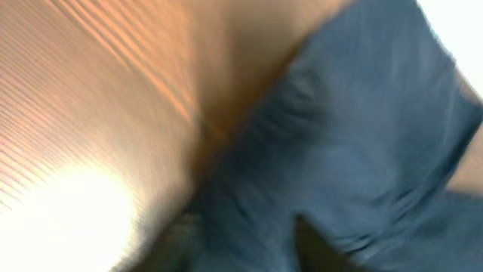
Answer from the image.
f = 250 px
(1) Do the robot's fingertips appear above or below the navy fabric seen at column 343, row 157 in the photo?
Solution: The robot's fingertips appear below the navy fabric seen at column 343, row 157 in the photo.
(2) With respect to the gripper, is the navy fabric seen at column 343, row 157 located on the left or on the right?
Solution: Confirmed: right.
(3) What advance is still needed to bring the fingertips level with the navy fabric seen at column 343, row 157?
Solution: 18.3 centimeters.
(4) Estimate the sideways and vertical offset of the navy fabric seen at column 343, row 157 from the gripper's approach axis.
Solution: Go 12.0 centimeters to the right and 8.0 centimeters down.
